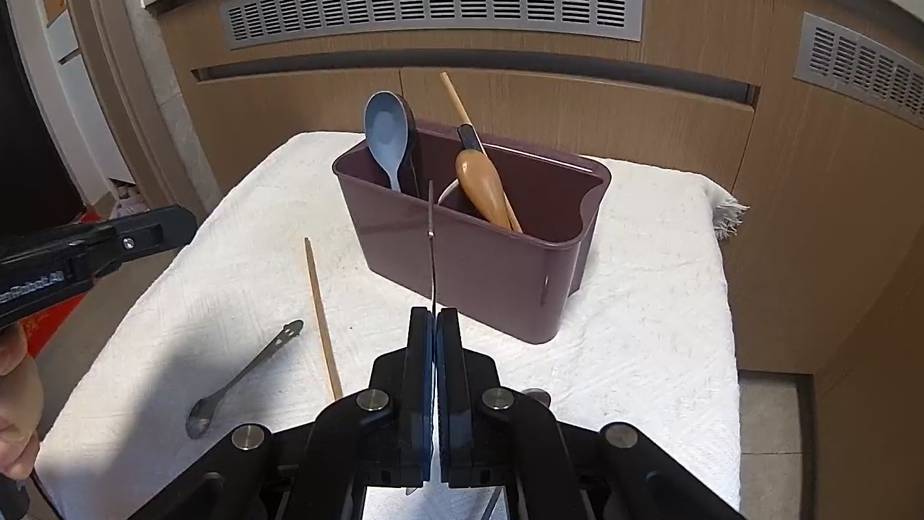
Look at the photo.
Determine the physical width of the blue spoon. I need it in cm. 3.4
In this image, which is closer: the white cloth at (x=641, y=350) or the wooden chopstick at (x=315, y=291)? white cloth
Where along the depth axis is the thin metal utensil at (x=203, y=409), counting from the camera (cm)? 24.8
